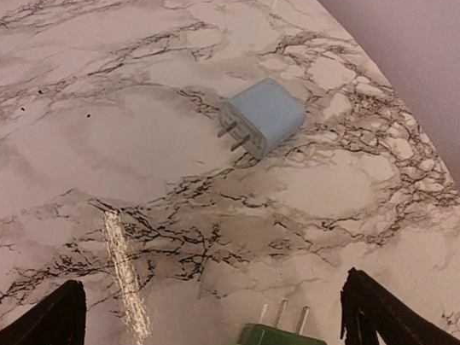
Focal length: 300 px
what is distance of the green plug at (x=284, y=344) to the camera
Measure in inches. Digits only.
4.4
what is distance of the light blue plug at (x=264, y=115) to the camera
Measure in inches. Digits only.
7.2
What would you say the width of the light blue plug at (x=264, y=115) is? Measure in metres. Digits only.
0.049
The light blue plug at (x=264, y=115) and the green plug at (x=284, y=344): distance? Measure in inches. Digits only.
5.2
